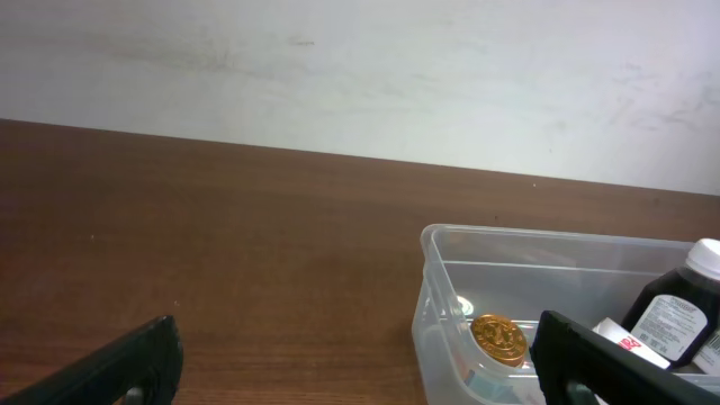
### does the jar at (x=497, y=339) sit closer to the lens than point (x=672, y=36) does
yes

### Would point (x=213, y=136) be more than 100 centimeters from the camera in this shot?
no

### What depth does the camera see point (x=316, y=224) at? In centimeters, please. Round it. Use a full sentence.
Seen from the camera, point (x=316, y=224) lies at a depth of 43 centimeters.

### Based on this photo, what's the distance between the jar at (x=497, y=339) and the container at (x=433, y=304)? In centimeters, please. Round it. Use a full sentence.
The actual distance between the jar at (x=497, y=339) and the container at (x=433, y=304) is close to 6 centimeters.

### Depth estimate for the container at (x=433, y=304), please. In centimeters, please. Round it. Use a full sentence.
The container at (x=433, y=304) is at a depth of 23 centimeters.

